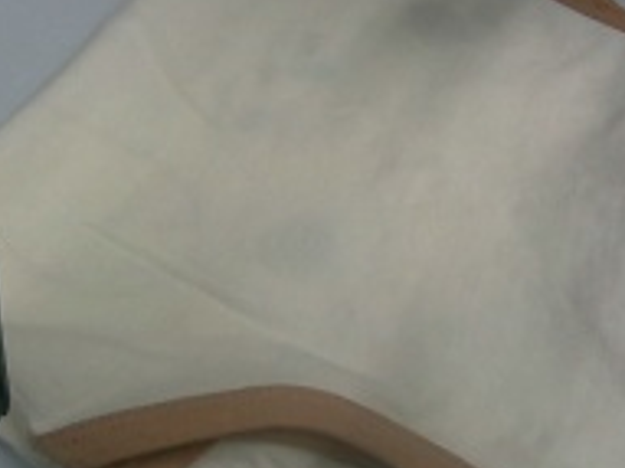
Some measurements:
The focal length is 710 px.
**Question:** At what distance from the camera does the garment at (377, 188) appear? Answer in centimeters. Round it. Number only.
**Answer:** 23

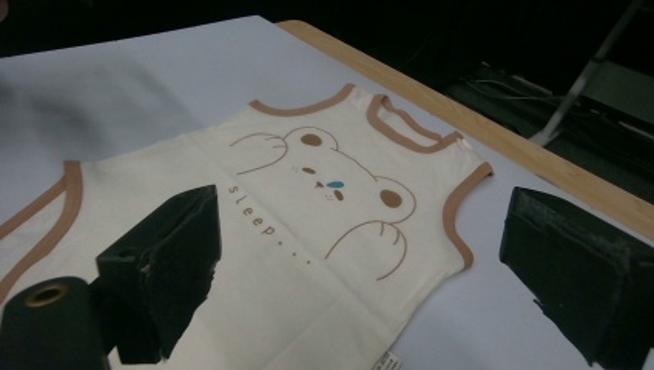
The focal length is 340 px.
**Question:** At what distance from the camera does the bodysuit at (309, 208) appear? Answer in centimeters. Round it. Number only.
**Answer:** 30

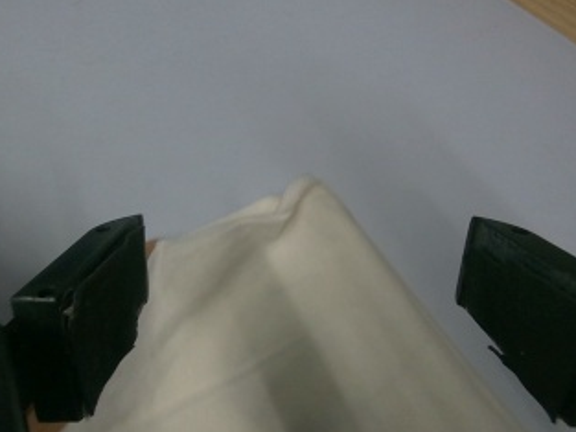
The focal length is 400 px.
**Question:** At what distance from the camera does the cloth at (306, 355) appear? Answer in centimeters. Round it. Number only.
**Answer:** 15

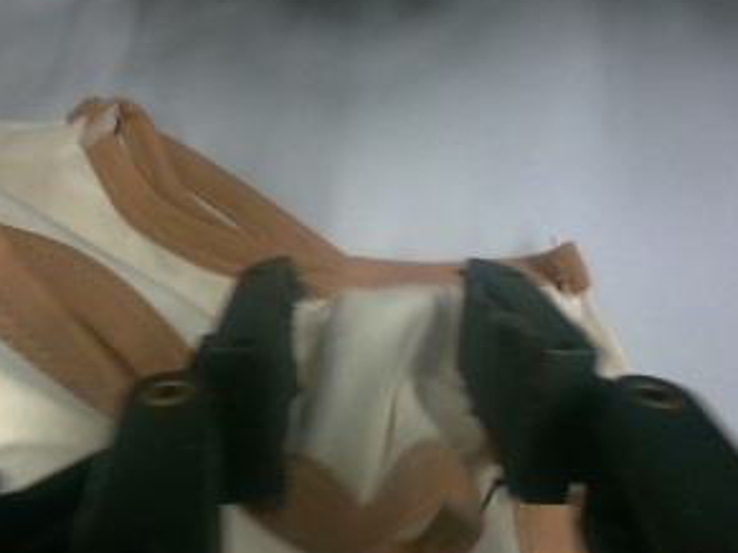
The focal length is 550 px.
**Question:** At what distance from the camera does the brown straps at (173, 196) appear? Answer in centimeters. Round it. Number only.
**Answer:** 16

